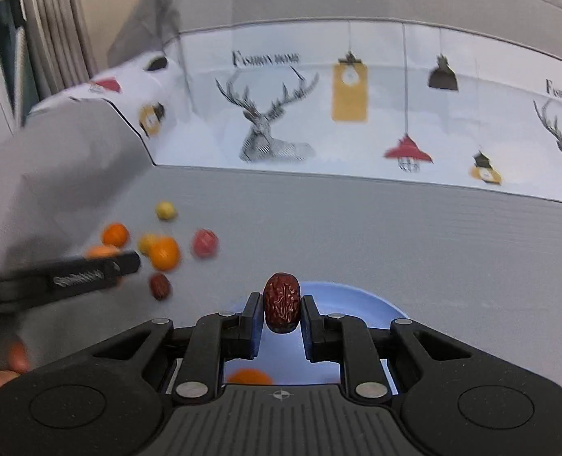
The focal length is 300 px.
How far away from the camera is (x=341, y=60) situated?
469 mm

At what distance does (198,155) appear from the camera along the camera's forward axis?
0.508 meters

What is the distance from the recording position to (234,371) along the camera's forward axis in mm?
231

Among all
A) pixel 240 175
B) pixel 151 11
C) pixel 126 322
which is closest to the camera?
pixel 126 322

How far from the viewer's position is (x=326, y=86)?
489 millimetres

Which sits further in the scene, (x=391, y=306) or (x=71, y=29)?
(x=71, y=29)

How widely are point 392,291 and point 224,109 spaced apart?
0.448m

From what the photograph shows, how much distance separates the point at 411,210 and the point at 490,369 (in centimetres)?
33.9

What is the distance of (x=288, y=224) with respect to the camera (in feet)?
1.221

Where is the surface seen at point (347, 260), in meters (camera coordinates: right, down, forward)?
(0.072, 0.034, 0.322)

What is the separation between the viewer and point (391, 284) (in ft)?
0.955

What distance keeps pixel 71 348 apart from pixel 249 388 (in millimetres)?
307

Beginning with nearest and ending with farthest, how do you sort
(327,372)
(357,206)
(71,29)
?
(327,372) < (357,206) < (71,29)

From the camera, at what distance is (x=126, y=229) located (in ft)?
1.204

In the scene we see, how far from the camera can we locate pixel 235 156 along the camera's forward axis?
0.497 metres

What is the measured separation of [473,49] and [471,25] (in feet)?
0.159

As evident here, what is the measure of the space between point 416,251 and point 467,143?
0.264 m

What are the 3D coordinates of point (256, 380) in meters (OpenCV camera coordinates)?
(-0.018, 0.112, 0.204)

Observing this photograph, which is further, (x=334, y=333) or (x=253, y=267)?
(x=253, y=267)

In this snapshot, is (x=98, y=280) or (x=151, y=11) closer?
(x=98, y=280)

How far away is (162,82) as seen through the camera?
50.3 cm

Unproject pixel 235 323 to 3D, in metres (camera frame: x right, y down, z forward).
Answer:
(-0.016, 0.033, 0.101)

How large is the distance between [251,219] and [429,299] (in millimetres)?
231
